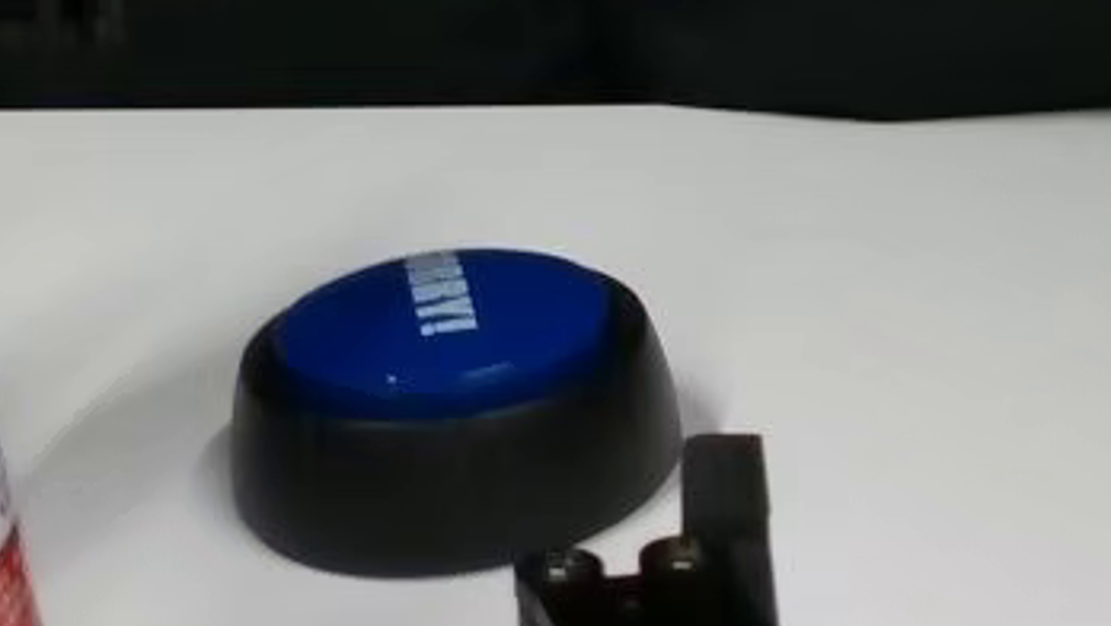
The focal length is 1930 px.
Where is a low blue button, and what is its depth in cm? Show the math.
Location: (435, 336)
Endpoints: (276, 333), (608, 333)
Span in pixels = 608 - 276 = 332 px
Actual span ≈ 6.4 cm
Distance = focal length × actual span / span in pixels = 1930 × 6.4 / 332 = 37.2 cm
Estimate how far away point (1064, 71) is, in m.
0.555
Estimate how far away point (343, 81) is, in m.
0.625
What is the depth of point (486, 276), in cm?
37.5
